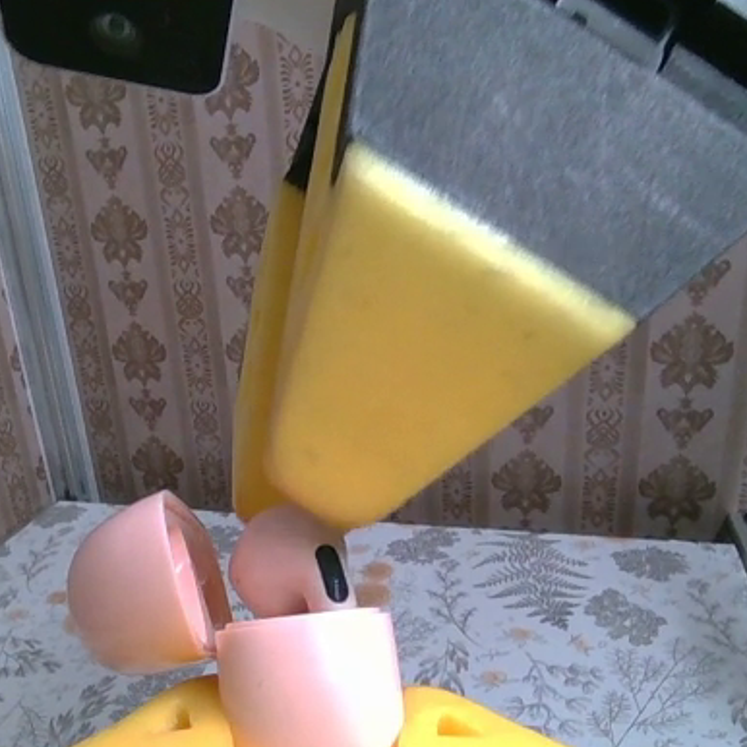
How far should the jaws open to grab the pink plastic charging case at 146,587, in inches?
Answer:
0.8 inches.
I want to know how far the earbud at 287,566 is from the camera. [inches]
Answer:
3.7 inches.
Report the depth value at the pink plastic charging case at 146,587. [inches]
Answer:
3.2 inches.
